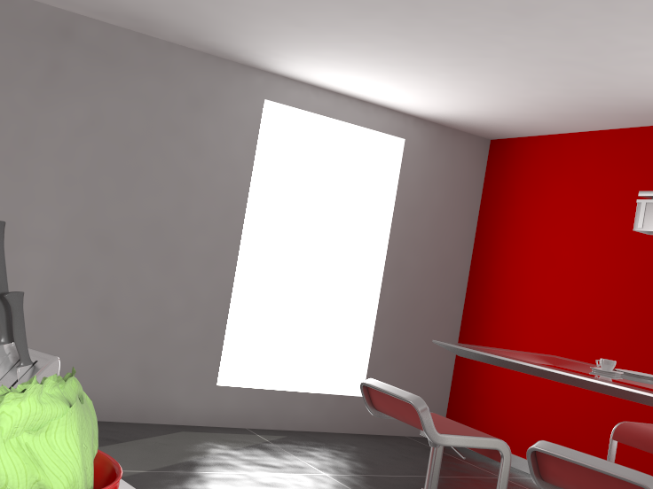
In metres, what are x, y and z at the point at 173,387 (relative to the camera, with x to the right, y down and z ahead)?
(-1.07, 1.00, 5.44)

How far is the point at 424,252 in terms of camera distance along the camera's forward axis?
259 inches

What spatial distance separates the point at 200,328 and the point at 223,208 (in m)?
0.86

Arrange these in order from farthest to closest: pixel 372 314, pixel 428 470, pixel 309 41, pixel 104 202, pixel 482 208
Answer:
pixel 482 208
pixel 372 314
pixel 104 202
pixel 309 41
pixel 428 470

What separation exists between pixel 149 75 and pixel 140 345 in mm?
1823

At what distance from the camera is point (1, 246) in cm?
88

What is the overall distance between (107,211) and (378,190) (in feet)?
7.83

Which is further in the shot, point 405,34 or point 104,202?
point 104,202

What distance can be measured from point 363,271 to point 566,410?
1.91 metres

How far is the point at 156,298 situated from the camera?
5338 millimetres

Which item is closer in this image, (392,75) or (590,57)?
(590,57)

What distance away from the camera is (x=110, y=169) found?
202 inches

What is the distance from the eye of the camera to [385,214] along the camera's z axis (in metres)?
6.45

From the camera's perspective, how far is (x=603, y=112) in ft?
17.8

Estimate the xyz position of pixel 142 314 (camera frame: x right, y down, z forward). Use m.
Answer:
(-1.25, 0.47, 5.29)

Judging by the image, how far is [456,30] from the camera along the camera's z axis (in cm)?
421

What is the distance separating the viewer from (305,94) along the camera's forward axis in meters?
5.88

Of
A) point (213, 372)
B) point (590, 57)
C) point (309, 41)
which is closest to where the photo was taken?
point (590, 57)

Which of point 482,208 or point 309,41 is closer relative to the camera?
point 309,41

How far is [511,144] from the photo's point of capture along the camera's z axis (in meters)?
6.67

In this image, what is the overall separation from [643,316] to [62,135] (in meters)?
4.00

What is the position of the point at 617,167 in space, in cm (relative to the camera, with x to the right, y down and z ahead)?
(208, -55, 575)

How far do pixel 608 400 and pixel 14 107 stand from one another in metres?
4.37
